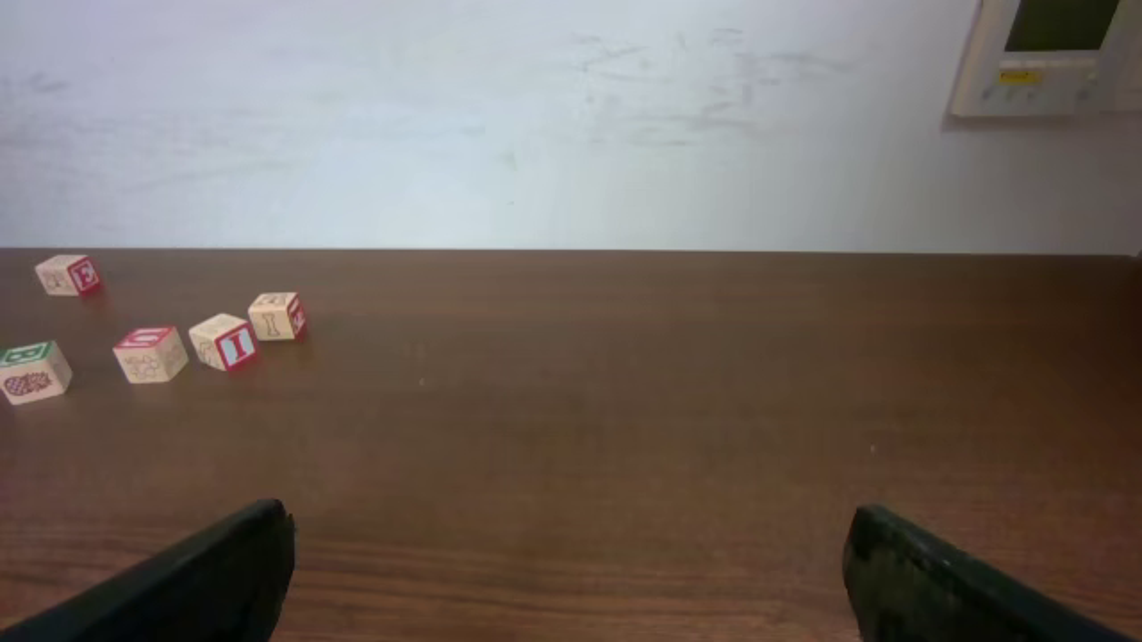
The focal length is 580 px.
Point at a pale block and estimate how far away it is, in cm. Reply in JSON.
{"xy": [33, 364], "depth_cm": 39.9}
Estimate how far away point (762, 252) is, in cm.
62.4
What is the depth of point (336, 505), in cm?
32.2
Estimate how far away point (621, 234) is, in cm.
62.3
